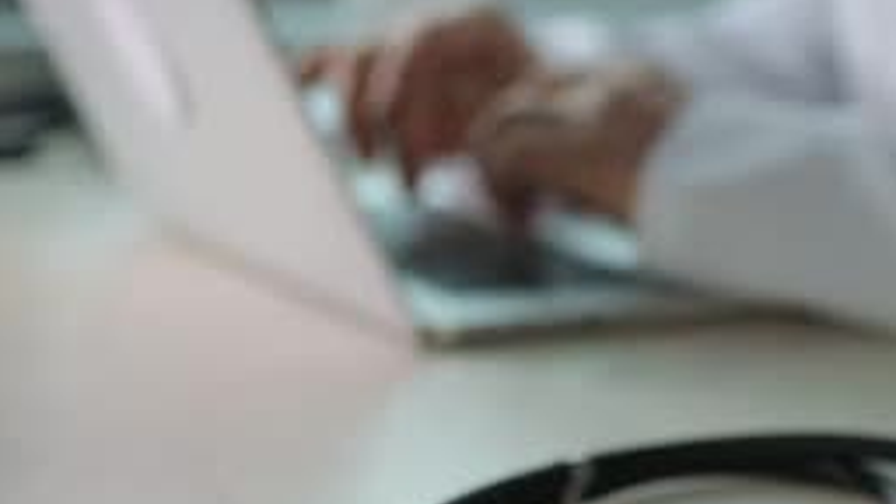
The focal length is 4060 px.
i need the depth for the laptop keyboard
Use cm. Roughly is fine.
153 cm.
